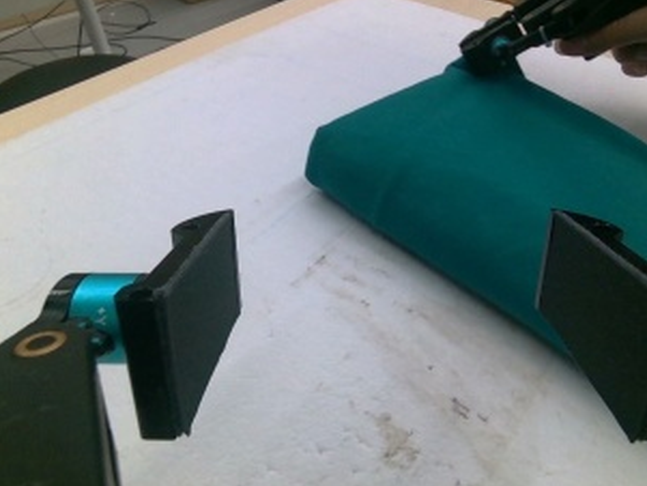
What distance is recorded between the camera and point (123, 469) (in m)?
0.181

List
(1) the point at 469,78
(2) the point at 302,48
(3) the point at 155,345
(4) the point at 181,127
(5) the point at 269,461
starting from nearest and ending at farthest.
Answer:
(3) the point at 155,345
(5) the point at 269,461
(1) the point at 469,78
(4) the point at 181,127
(2) the point at 302,48

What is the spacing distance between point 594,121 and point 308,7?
1.139 feet

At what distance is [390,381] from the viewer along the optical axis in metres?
0.201

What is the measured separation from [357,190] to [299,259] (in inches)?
1.93

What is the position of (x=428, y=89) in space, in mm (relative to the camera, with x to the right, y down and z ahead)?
(68, -100, 297)

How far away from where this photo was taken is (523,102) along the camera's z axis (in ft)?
0.950

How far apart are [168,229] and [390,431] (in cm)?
16.5

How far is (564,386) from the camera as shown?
19.6 centimetres

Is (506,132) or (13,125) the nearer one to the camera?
(506,132)

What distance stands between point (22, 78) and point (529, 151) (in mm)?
958

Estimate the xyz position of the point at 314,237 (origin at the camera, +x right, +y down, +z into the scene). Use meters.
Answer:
(-0.004, -0.003, 0.262)

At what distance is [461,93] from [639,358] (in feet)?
0.820

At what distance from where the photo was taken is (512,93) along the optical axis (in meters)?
0.295

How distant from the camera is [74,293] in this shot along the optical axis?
8.3cm

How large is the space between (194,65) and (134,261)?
0.226 m

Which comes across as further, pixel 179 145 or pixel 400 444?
pixel 179 145

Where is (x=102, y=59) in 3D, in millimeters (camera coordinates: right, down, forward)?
(-439, -366, 942)

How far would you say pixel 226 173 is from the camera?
0.304m

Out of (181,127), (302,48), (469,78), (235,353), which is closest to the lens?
(235,353)

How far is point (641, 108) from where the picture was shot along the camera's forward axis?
1.149 ft

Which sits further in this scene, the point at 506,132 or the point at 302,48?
the point at 302,48

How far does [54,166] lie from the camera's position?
0.315 meters
